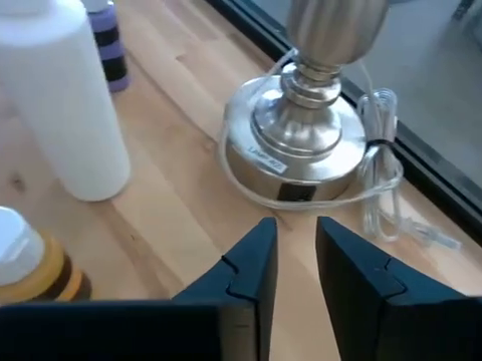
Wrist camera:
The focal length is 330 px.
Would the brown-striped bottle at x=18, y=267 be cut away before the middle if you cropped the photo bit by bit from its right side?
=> no
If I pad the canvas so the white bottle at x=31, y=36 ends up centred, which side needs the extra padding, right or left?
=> left
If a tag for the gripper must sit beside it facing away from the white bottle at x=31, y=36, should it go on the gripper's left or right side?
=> right
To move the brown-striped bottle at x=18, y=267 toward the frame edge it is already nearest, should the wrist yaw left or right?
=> right
